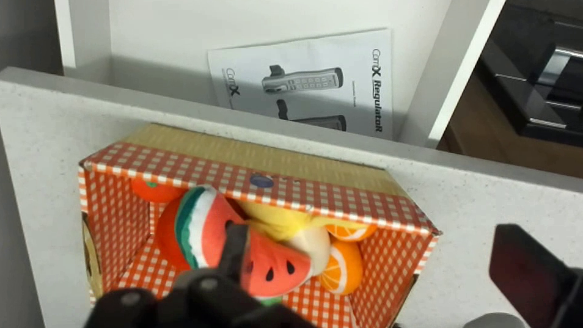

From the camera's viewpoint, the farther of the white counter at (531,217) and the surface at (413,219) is the white counter at (531,217).
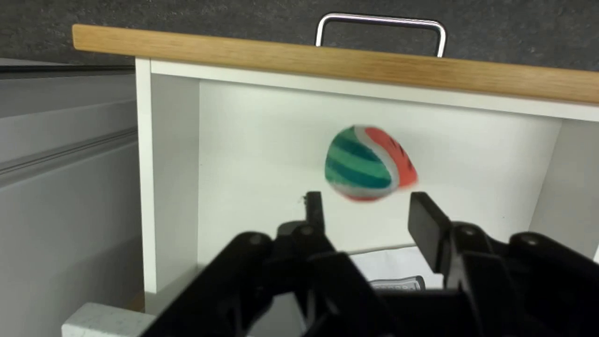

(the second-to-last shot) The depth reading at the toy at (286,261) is 35cm.
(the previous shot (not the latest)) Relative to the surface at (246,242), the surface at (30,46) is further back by 45cm.
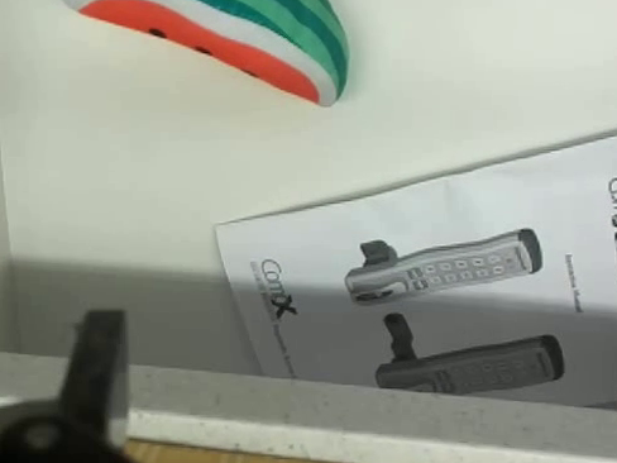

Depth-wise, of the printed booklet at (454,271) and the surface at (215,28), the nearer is the surface at (215,28).
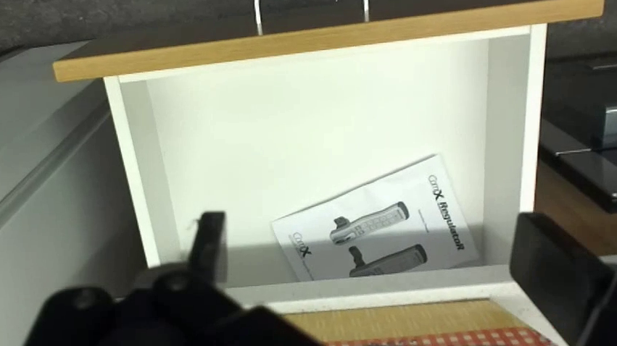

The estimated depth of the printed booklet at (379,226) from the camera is 64cm.
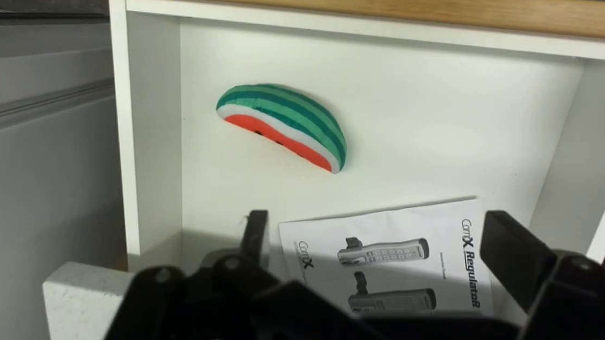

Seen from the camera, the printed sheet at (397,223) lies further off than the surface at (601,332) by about 30cm.
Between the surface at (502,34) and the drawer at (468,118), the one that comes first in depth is the surface at (502,34).
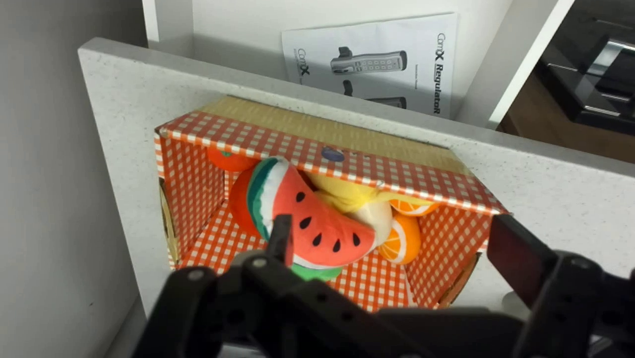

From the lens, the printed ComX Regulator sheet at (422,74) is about 46cm away.
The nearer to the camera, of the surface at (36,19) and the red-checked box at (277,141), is the red-checked box at (277,141).
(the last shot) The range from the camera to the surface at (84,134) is 50cm.
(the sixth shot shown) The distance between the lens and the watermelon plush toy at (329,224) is 28cm.
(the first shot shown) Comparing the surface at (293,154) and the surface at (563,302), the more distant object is the surface at (293,154).
